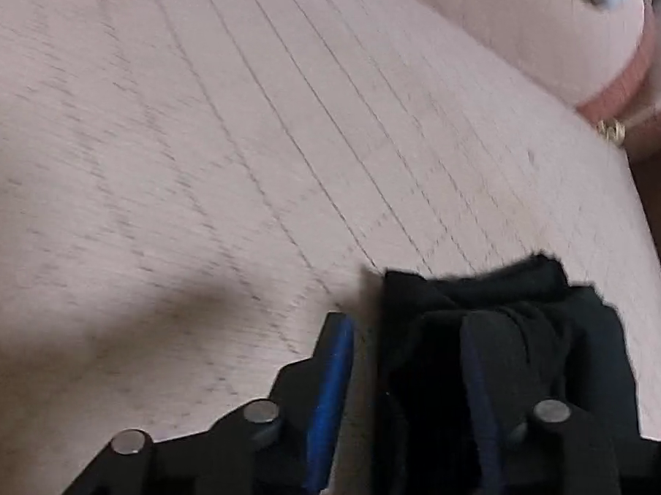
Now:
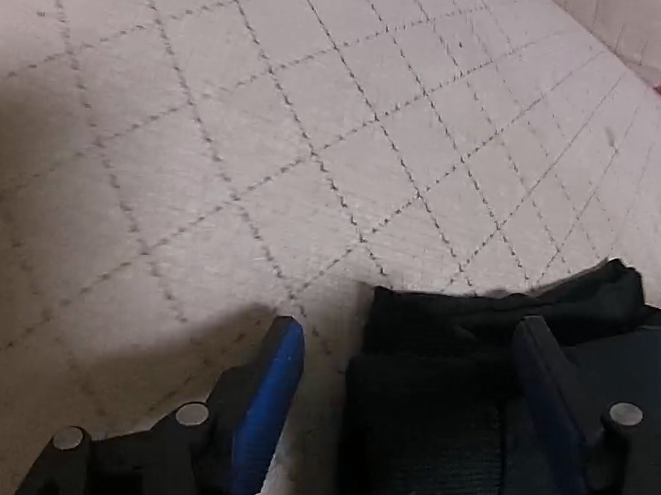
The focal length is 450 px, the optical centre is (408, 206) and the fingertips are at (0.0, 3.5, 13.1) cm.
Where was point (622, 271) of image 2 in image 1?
[544, 261]
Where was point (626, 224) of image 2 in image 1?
[549, 225]
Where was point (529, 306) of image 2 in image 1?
[478, 287]
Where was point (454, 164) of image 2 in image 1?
[412, 187]
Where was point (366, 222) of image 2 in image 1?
[358, 230]
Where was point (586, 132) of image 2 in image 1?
[511, 153]
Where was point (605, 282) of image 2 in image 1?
[530, 269]
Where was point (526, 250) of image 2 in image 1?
[468, 247]
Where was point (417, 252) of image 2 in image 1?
[393, 249]
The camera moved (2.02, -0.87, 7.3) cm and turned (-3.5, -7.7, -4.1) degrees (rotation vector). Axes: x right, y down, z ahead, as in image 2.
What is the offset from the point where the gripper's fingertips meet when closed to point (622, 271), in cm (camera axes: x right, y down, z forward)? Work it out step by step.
In image 1: (544, 261)
Lens distortion: too large to triangulate
Estimated depth ≈ 24.2 cm
Right of the camera ≈ 12.6 cm
Down from the camera ≈ 3.9 cm
Offset = (right, down, depth) - fingertips = (12.6, 3.9, 24.2) - (0.0, 3.5, 13.1) = (12.6, 0.4, 11.1) cm
Is that point where the fingertips would close? no
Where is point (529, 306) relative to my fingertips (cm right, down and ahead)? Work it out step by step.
In image 1: (478, 287)
Lens distortion: too large to triangulate
Estimated depth ≈ 18.5 cm
Right of the camera ≈ 5.2 cm
Down from the camera ≈ 4.3 cm
Offset = (right, down, depth) - fingertips = (5.2, 4.3, 18.5) - (0.0, 3.5, 13.1) = (5.2, 0.8, 5.4) cm
Is that point where the fingertips would close? no
